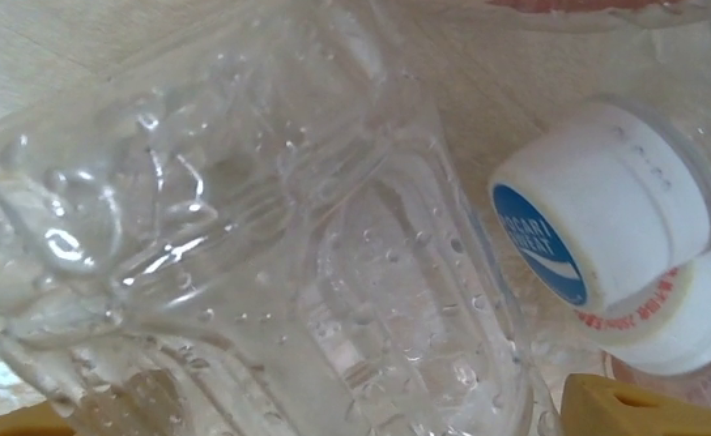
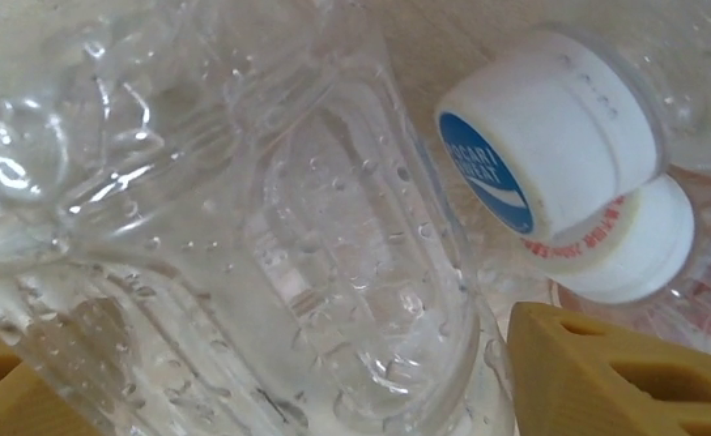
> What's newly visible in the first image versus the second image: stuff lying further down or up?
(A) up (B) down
(A)
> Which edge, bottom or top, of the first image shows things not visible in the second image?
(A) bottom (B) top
(B)
